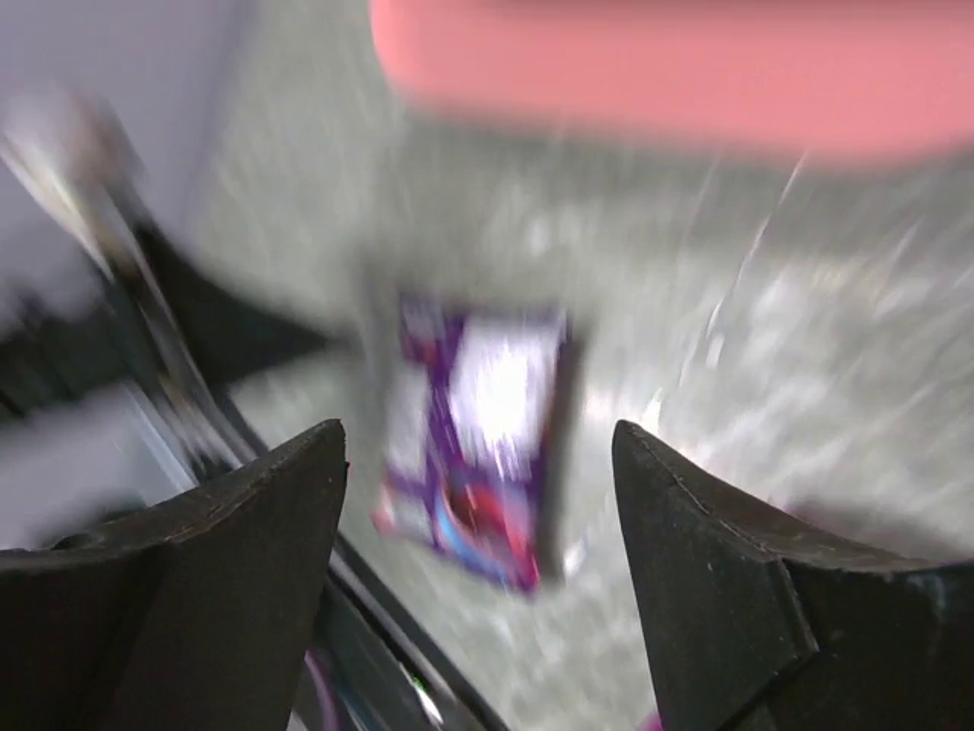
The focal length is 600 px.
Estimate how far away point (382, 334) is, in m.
0.43
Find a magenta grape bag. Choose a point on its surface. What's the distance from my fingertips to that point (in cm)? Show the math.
Where the fingertips would meet: at (477, 436), depth ~ 14.9 cm
Magenta grape bag: at (475, 384), depth ~ 33.7 cm
Forward = object depth - fingertip depth = 33.7 - 14.9 = 18.8 cm
Right of the fingertips ~ -0.8 cm
Down from the fingertips ~ -0.6 cm
Total distance = sqrt(forward**2 + right**2 + down**2) = sqrt(18.8**2 + (-0.8)**2 + (-0.6)**2) = 18.8 cm
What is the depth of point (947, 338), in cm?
23.5
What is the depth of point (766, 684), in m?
0.07
